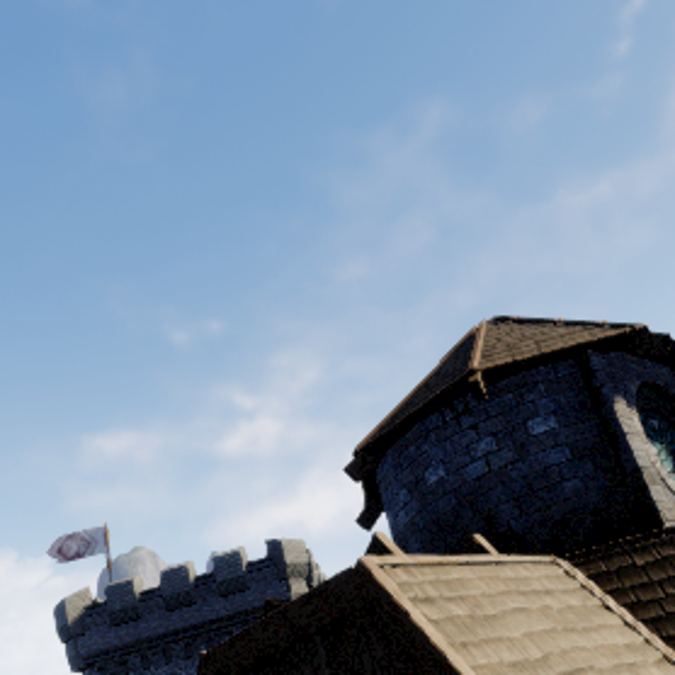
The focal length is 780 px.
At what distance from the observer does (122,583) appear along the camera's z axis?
1389 inches

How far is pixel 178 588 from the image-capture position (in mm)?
34824

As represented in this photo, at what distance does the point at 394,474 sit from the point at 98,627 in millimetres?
28414

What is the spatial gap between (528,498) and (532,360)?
189 cm

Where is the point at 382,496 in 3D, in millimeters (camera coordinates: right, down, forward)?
(756, 2703, 12319)

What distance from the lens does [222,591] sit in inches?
1365

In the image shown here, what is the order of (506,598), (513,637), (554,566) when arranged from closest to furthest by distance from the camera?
(513,637), (506,598), (554,566)

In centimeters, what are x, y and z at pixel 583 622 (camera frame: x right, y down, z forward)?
(251, 296, 750)

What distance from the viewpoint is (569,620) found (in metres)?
7.44

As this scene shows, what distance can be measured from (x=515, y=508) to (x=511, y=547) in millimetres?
507

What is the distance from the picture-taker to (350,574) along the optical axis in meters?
7.02

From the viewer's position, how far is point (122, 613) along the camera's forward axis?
1365 inches

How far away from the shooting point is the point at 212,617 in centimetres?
3437

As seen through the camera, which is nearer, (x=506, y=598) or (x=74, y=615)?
(x=506, y=598)

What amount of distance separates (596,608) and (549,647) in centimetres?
151

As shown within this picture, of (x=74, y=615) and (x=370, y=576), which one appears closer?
(x=370, y=576)

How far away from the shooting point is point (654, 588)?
8.28 m

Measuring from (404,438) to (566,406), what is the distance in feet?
8.22

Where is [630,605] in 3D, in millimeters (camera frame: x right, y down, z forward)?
(3248, 3046, 8179)

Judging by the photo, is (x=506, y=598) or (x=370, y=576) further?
(x=506, y=598)

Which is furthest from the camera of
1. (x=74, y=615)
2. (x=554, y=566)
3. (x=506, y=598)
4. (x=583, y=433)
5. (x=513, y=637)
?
(x=74, y=615)

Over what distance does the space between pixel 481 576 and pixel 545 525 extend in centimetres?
230

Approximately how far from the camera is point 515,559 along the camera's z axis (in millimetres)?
8278
